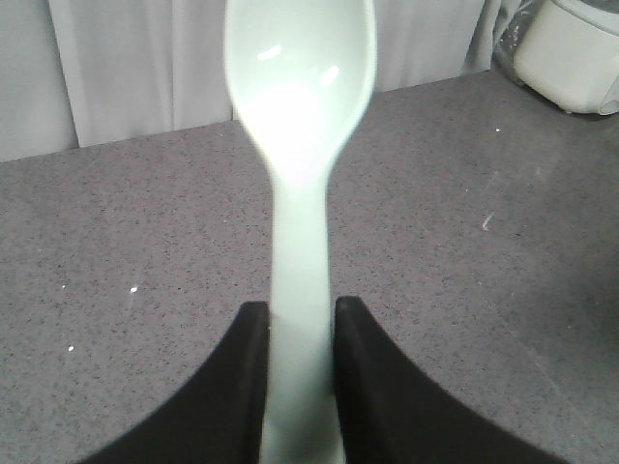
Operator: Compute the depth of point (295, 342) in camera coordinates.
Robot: Point (295, 342) sits about 0.095 m away.
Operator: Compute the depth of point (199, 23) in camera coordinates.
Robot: Point (199, 23) sits about 0.641 m away.
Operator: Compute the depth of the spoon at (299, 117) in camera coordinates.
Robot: The spoon at (299, 117) sits about 0.141 m away.
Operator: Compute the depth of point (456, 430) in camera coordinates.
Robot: Point (456, 430) sits about 0.067 m away.
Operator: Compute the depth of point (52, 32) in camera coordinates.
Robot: Point (52, 32) sits about 0.570 m away.
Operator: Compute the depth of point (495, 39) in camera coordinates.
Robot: Point (495, 39) sits about 0.958 m away.
